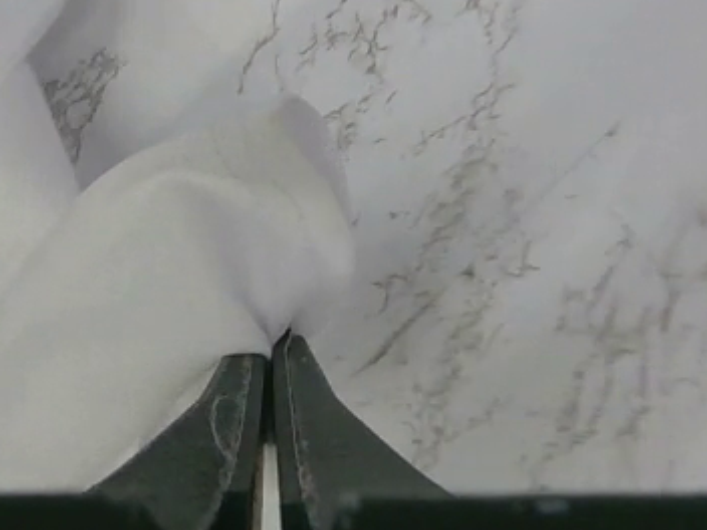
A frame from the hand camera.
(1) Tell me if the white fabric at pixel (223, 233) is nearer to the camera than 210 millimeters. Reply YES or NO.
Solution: YES
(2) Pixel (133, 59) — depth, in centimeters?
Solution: 29.6 centimeters
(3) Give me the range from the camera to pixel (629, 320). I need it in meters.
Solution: 0.319 meters
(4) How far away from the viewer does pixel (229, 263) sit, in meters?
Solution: 0.146 meters
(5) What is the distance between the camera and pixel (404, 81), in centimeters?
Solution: 31.2 centimeters
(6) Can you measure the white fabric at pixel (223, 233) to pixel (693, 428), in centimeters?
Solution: 24.3 centimeters
